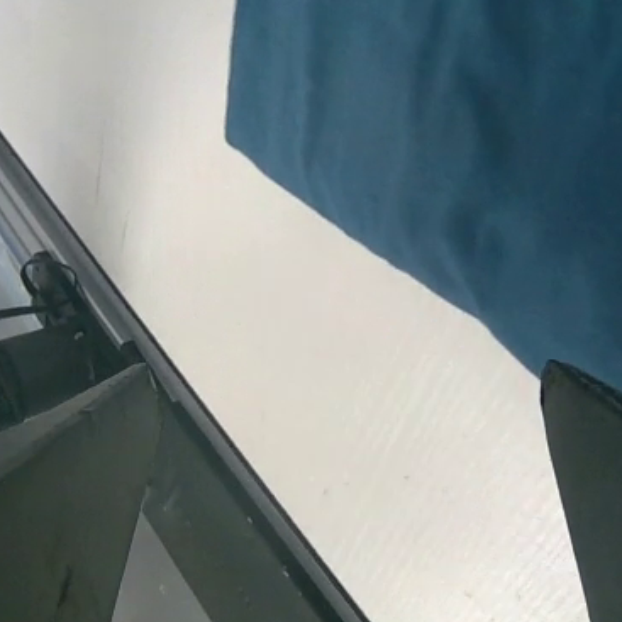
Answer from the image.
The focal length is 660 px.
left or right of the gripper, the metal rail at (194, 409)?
Left
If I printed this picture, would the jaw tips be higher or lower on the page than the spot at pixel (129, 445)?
Higher
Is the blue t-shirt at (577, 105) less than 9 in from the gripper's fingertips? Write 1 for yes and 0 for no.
1
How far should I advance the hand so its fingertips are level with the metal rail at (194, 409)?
About 143 mm
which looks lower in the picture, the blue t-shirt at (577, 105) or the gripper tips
The gripper tips
